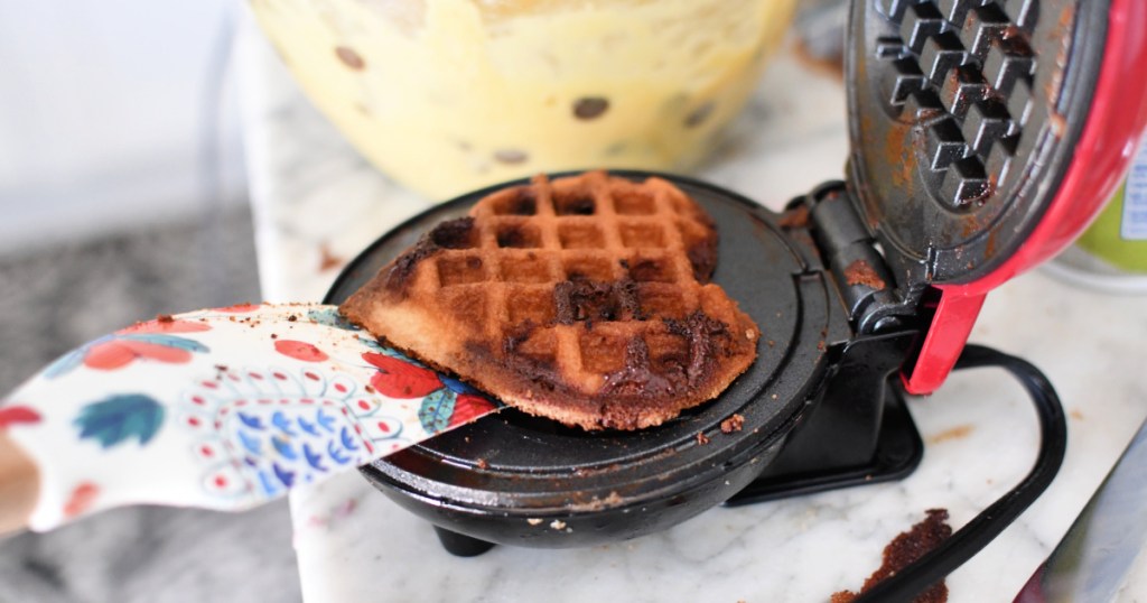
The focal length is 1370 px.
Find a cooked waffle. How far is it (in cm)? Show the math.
Pixel: (569, 304)
Edges: (360, 289), (755, 324)
Size in pixels = sqrt((755 - 360)^2 + (324 - 289)^2) = 397 px
Real size ≈ 9.6 cm
Depth = focal length * real size / size in pixels = 1370 * 9.6 / 397 = 33.1 cm
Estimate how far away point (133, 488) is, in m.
0.259
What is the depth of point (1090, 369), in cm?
39.5
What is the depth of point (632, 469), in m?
0.304
